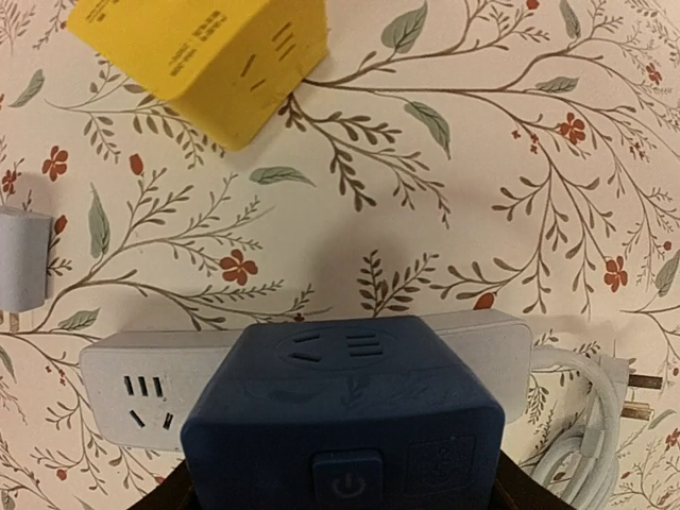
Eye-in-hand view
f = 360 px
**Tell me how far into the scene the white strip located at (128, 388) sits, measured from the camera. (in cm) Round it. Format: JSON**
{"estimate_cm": 11}

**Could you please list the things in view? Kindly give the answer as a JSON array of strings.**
["dark blue cube-shaped socket adapter", "yellow cube-shaped socket adapter", "white power strip", "white cable with a plug", "small pale grey plug", "floral-patterned surface"]

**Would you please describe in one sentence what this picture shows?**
A dark blue cube-shaped socket adapter is held above a white power strip on a floral-patterned surface, with a yellow cube-shaped adapter and a small pale grey plug nearby.

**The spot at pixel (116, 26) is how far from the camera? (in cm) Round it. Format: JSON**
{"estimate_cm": 7}

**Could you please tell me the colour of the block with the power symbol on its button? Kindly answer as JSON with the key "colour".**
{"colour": "dark blue"}

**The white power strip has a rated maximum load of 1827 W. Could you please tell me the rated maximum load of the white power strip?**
1827 W

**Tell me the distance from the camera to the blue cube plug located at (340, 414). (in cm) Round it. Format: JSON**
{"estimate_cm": 6}

